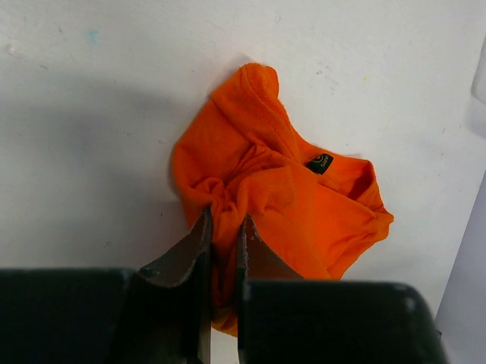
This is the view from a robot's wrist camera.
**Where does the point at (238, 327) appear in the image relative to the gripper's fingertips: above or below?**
below

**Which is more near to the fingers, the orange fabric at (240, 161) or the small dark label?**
the orange fabric

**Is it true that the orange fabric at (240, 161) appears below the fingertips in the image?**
no

